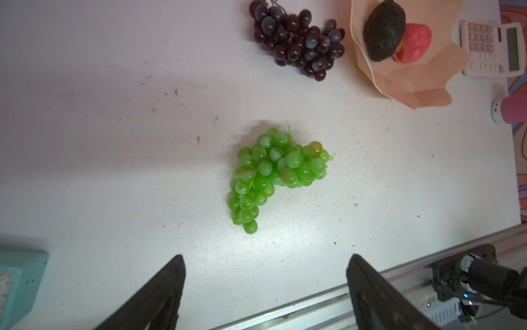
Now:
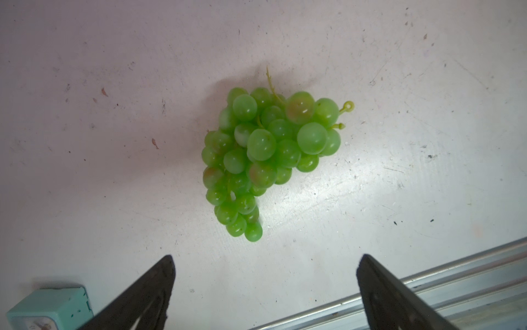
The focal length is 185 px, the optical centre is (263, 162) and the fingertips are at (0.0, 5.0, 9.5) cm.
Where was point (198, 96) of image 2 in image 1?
[241, 123]
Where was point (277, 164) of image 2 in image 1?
[298, 173]
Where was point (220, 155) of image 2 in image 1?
[257, 161]
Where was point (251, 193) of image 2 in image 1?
[265, 193]
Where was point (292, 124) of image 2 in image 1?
[308, 155]
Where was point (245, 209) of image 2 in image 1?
[260, 202]
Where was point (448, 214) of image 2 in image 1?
[361, 243]
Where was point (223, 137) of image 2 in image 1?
[262, 151]
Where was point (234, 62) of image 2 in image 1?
[269, 114]
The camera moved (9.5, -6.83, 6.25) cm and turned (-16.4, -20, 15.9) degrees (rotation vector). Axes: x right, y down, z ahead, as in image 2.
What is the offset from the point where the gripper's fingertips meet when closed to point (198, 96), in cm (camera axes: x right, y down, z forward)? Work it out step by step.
Match in image 1: (241, 123)
Lens distortion: small
Without the rotation = (241, 123) rotated by (16.4, 20, -15.9) degrees = (288, 61)
Shift in x = 288 - 198 = 90 px
Pixels from centre = 288 - 263 = 25 px
Depth = (focal length * move right - pixels from centre * move ahead) / shift = (185 * 9.5 - 25 * 6.25) / 90 = (1757.5 - 156.25) / 90 = 1601.25 / 90 = 17.8 cm
Right of the camera ~ -6.3 cm
Down from the camera ~ -6.0 cm
From the fingertips = (right, down, depth) - fingertips = (-6.3, -6.0, 17.8) - (0.0, 5.0, 9.5) = (-6.3, -11.0, 8.3) cm
Between the fingers? no
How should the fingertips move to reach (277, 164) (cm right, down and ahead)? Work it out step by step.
Match in image 1: (298, 173)
Lens distortion: small
Without the rotation = (298, 173) rotated by (16.4, 20, -15.9) degrees = (369, 95)
Shift in x = 369 - 277 = 92 px
Pixels from centre = 369 - 263 = 106 px
Depth = (focal length * move right - pixels from centre * move ahead) / shift = (185 * 9.5 - 106 * 6.25) / 92 = (1757.5 - 662.5) / 92 = 1095 / 92 = 11.9 cm
Right of the camera = (x - centre x) * depth / focal length = (277 - 263) * 11.9 / 185 = 0.9 cm
Down from the camera = (y - centre y) * depth / focal length = (164 - 162) * 11.9 / 185 = 0.1 cm
From the fingertips = (right, down, depth) - fingertips = (0.9, 0.1, 11.9) - (0.0, 5.0, 9.5) = (0.9, -4.9, 2.4) cm
Between the fingers? no
